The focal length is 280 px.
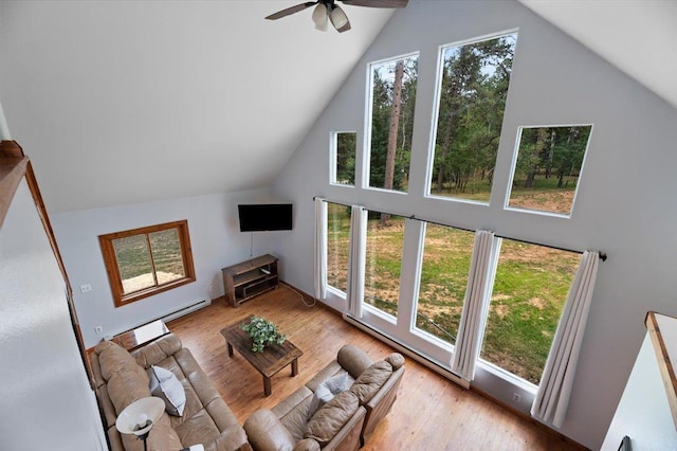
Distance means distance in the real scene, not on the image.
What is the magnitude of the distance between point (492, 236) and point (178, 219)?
199 inches

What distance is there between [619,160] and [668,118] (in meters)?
0.40

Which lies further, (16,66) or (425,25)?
(425,25)

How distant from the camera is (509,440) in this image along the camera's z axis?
122 inches

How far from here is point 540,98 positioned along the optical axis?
9.00ft

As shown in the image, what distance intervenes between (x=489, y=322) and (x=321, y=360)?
96.6 inches

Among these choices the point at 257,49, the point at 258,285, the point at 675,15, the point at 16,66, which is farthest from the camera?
the point at 258,285

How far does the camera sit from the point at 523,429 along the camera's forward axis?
127 inches

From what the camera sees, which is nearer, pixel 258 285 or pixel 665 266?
pixel 665 266

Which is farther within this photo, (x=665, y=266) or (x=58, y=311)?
(x=665, y=266)

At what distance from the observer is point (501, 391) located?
11.4ft

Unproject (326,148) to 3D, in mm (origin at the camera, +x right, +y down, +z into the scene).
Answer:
(-212, -1333, 4836)

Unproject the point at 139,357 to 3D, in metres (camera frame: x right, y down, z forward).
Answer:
(-2.49, 1.65, 3.47)

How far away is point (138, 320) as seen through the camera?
4.86 meters

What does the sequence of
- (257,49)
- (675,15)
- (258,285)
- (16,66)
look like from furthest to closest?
(258,285), (257,49), (16,66), (675,15)

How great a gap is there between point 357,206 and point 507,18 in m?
2.80

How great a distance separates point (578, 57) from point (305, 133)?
12.4ft

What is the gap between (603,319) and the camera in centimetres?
269

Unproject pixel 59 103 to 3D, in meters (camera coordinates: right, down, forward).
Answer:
(-2.51, -1.10, 2.50)

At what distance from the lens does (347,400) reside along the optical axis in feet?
8.09

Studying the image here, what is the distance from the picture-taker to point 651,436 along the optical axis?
1.43m

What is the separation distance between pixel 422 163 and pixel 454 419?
3.18 metres

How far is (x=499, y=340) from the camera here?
11.7ft
